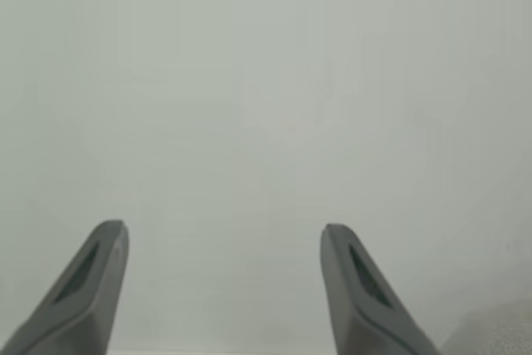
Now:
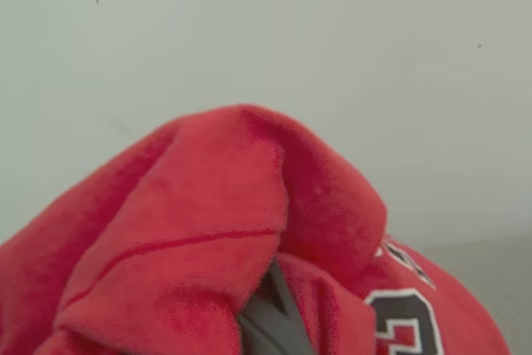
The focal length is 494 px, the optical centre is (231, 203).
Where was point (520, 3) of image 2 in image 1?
out of view
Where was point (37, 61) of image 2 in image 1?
[331, 34]
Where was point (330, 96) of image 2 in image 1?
out of view
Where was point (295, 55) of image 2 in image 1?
out of view
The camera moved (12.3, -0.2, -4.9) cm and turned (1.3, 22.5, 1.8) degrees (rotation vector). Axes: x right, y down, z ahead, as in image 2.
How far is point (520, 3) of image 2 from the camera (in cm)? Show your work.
Match in image 1: out of view, so can't triangulate
Depth: about 68.5 cm
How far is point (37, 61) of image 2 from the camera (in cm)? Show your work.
Match in image 1: (331, 34)
Lens distortion: small
Without the rotation = (331, 34) rotated by (-1.3, -22.5, -1.8) degrees = (129, 46)
Shift in x = 129 - 37 = 92 px
Pixels from centre = 129 - 231 = -102 px
Depth = (focal length * move right - pixels from centre * move ahead) / shift = (494 * 12.3 - (-102) * (-4.9)) / 92 = (6076.2 - 499.8) / 92 = 5576.4 / 92 = 60.6 cm
